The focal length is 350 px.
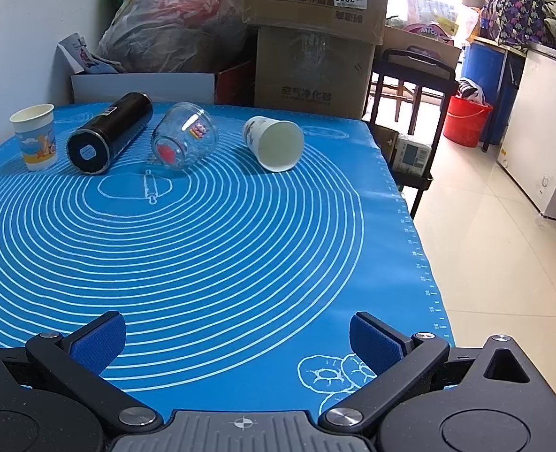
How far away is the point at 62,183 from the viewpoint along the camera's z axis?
38.9cm

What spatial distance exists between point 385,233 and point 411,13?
2.073ft

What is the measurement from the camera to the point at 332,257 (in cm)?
33.1

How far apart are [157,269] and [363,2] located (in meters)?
0.545

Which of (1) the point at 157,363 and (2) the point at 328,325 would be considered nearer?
(1) the point at 157,363

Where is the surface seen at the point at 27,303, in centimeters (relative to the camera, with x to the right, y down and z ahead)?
(-21.0, 6.5, 23.6)

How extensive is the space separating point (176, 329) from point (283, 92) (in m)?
0.599

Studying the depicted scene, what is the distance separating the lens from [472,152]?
204.8cm

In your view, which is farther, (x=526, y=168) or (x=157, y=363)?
(x=526, y=168)

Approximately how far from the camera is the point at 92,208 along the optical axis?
1.163 feet

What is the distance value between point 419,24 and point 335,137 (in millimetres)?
400

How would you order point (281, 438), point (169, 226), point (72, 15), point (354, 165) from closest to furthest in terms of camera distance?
point (281, 438)
point (169, 226)
point (354, 165)
point (72, 15)

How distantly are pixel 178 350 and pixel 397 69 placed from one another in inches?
28.04

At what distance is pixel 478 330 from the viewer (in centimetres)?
85.7

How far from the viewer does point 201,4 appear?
0.642 metres

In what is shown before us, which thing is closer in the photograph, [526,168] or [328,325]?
[328,325]

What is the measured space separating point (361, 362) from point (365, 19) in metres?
0.555

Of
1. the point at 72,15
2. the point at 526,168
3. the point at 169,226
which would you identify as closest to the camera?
the point at 169,226

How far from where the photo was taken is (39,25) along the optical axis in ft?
1.710

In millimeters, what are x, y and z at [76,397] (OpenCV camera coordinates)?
(-41, 36, 58)

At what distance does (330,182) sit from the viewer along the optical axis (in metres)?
0.449

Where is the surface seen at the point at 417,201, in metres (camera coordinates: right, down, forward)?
(0.369, -0.066, 0.873)

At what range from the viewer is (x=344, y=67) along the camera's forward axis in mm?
662
